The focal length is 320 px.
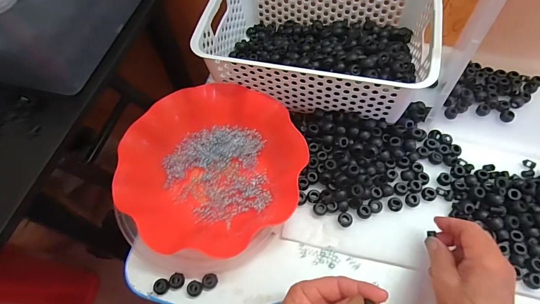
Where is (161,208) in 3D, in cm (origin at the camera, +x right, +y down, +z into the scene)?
(-13.8, 7.2, 41.3)

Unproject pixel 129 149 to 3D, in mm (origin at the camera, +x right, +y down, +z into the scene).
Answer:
(-178, -3, 412)

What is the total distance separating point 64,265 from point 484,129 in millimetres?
1062

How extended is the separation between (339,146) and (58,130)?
0.349 meters

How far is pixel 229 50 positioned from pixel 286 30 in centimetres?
10.6

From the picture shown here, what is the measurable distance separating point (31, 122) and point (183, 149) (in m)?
0.180

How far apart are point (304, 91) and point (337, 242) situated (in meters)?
0.200

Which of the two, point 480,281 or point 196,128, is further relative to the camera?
point 196,128

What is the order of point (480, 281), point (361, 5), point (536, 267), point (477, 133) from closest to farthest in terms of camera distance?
point (480, 281) → point (536, 267) → point (477, 133) → point (361, 5)

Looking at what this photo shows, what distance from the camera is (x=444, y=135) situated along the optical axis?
1.497ft

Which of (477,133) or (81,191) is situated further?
(81,191)

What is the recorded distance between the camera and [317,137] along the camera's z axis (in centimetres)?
45.2

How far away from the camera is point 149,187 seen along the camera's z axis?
0.420 metres

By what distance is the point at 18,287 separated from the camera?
80.8 cm

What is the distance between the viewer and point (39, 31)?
12.56 inches

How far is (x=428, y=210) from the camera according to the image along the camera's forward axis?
0.411 m

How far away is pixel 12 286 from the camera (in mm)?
794

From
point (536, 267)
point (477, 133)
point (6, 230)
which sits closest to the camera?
point (6, 230)

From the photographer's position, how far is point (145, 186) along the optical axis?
0.416 metres

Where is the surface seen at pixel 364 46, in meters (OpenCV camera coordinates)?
(0.128, -0.143, 0.440)

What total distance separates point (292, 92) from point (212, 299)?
281 millimetres

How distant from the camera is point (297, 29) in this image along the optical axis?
0.537 meters

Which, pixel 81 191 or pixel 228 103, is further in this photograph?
pixel 81 191
